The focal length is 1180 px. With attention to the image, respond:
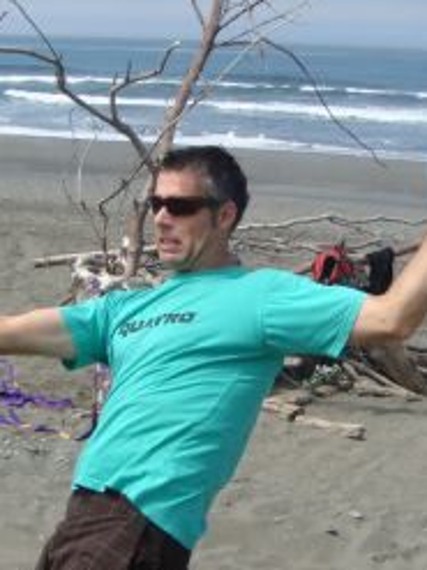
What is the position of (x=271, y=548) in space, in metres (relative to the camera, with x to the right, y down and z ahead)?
(0.30, 1.38, 6.13)

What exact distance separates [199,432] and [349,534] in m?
3.79

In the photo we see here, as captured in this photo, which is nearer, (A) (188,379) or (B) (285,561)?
(A) (188,379)

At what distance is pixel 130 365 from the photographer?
117 inches

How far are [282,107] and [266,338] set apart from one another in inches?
1547

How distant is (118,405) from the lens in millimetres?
2930

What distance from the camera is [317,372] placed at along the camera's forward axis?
9190 mm

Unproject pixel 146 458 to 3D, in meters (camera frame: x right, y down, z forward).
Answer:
(-0.16, 0.42, 2.82)

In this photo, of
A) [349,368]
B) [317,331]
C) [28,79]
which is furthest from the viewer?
[28,79]

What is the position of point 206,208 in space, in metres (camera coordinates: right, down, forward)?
(-0.02, -0.19, 3.00)

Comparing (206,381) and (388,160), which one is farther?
(388,160)

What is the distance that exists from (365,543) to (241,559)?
0.75m

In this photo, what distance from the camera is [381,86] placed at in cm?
5807

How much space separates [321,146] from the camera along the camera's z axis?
30642 mm

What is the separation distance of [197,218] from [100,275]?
6113 mm

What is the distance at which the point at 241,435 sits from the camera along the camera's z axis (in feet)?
9.54

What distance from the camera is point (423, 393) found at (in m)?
9.31

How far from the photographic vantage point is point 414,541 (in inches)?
250

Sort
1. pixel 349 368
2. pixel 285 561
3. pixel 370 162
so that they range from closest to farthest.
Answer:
1. pixel 285 561
2. pixel 349 368
3. pixel 370 162

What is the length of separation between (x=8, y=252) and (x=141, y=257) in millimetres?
4879

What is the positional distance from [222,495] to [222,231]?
161 inches

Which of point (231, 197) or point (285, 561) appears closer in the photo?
point (231, 197)

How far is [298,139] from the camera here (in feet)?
105
